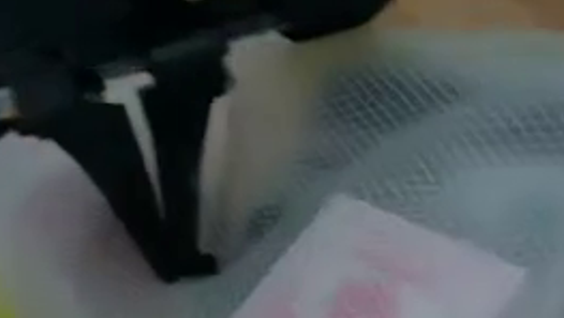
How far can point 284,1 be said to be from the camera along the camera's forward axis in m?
0.23

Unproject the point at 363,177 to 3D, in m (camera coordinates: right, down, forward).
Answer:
(0.030, 0.008, 0.271)

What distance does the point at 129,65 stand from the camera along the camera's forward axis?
242 mm

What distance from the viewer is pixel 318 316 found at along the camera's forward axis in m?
0.21

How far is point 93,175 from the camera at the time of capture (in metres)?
0.25

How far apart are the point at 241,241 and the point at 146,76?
7.2cm

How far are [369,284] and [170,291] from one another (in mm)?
85

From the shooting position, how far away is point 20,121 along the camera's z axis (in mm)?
236

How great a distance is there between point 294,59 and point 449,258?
13.5cm

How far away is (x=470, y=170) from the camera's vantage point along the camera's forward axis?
25.8cm

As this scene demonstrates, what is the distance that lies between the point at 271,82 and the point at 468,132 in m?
0.09

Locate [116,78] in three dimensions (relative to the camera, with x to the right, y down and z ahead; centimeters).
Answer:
(-5.9, -2.8, 24.6)

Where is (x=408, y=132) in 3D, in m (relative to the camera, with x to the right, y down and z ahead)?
(0.047, -0.009, 0.279)

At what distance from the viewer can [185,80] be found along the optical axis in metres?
0.24

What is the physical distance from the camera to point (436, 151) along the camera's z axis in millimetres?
269

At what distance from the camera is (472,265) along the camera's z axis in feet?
0.69
